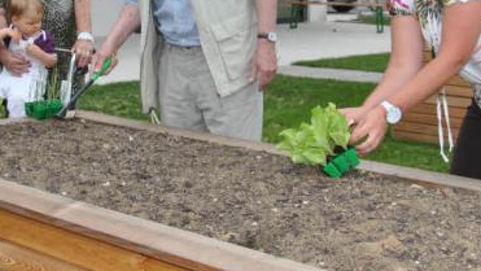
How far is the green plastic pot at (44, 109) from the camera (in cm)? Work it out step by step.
Edges: (25, 112), (63, 105)
Actual span ≈ 17.7 cm
Apparent span = sqrt((63 - 25)^2 + (112 - 105)^2) = 39 px
Focal length ≈ 1030 px
Depth = focal length * actual span / apparent span = 1030 * 17.7 / 39 = 467.5 cm
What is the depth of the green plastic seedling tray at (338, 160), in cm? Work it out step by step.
Edges: (322, 165), (358, 165)
Actual span ≈ 12.0 cm
Apparent span = 358 - 322 = 36 px
Depth = focal length * actual span / apparent span = 1030 * 12.0 / 36 = 343.3 cm
